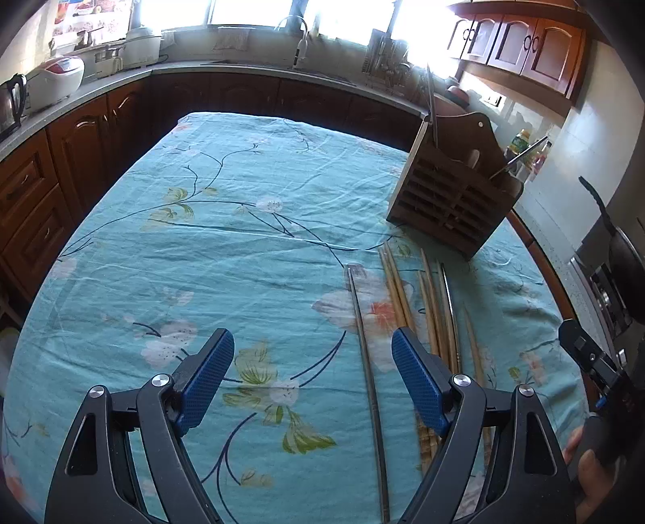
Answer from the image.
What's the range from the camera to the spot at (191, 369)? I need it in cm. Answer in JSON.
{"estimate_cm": 7.8}
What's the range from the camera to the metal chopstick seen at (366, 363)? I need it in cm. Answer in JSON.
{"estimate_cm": 17.6}
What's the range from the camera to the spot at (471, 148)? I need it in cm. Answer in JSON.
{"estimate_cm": 25.2}
